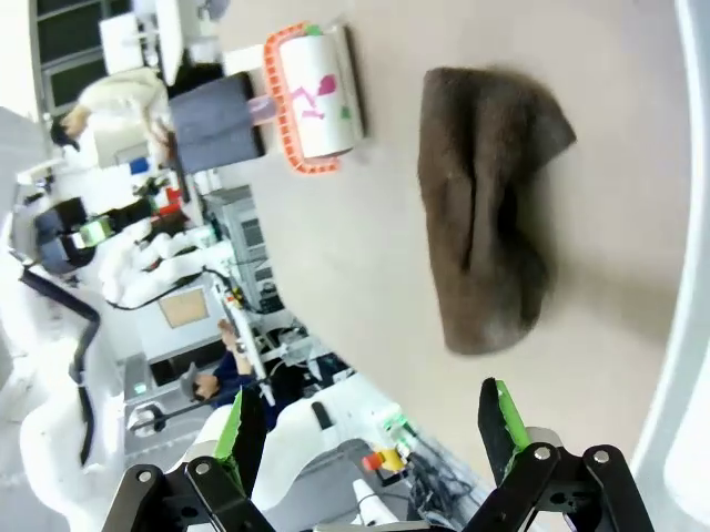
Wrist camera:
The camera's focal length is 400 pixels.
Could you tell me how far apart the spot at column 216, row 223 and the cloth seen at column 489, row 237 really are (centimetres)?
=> approx 213.1 centimetres
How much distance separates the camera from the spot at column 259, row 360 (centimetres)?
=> Its depth is about 219.4 centimetres.
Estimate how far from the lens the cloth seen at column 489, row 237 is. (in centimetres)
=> It's roughly 18.7 centimetres from the lens.
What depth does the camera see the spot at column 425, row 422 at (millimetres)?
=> 437 millimetres or so.
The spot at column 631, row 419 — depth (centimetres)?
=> Roughly 18.8 centimetres.
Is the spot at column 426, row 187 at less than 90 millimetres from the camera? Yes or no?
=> no
